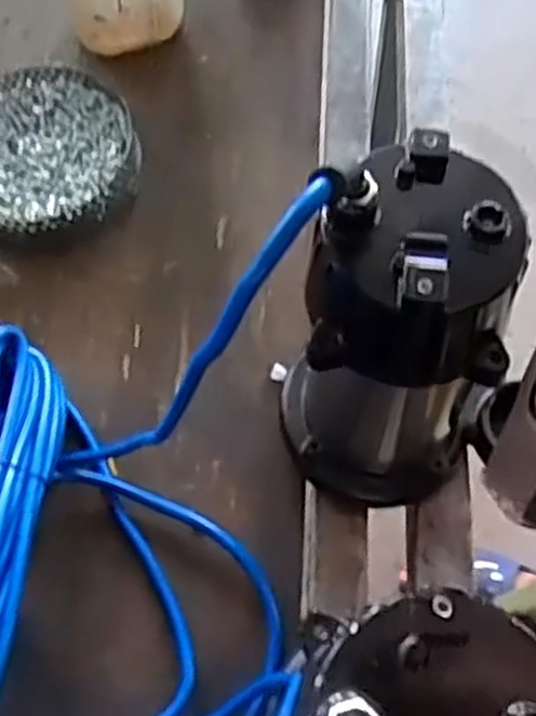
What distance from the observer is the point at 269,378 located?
563 millimetres

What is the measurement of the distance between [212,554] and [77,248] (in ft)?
0.79

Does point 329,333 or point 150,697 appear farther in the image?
point 150,697

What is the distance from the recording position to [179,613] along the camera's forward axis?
20.07 inches

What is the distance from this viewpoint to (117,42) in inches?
26.67

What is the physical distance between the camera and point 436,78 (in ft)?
2.25

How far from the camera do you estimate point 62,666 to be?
51.1 cm

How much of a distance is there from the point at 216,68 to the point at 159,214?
0.15 m

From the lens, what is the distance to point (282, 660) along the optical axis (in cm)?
48.8

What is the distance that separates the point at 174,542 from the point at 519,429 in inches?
11.30

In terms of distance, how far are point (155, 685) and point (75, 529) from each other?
0.11 m

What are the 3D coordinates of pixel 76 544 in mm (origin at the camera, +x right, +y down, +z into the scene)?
(-118, 114, 543)

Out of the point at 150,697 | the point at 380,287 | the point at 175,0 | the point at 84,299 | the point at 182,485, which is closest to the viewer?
the point at 380,287

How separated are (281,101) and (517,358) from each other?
0.96 meters

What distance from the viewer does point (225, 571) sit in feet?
1.75

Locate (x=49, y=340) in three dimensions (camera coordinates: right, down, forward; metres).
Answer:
(-0.149, -0.013, 0.589)

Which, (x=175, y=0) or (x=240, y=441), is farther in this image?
(x=175, y=0)

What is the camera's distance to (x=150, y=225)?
62.3 centimetres

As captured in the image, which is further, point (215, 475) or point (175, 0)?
point (175, 0)

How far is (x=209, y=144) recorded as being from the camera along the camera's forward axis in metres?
0.66

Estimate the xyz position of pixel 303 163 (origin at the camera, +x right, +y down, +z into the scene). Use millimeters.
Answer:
(28, -153, 661)

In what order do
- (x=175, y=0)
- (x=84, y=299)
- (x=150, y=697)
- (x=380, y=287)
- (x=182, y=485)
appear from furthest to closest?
(x=175, y=0) → (x=84, y=299) → (x=182, y=485) → (x=150, y=697) → (x=380, y=287)

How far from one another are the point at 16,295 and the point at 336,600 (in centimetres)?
30.1
